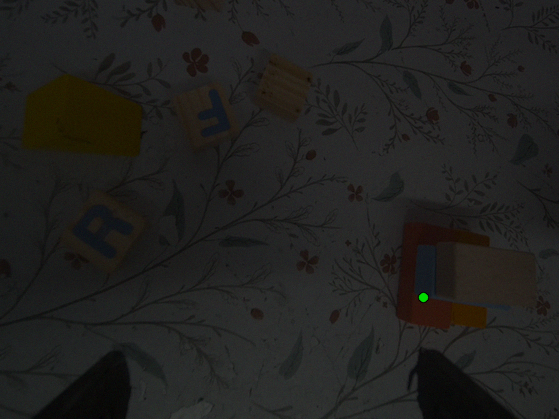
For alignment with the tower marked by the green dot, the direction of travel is right.
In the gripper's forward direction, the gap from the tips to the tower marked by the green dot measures 82 millimetres.
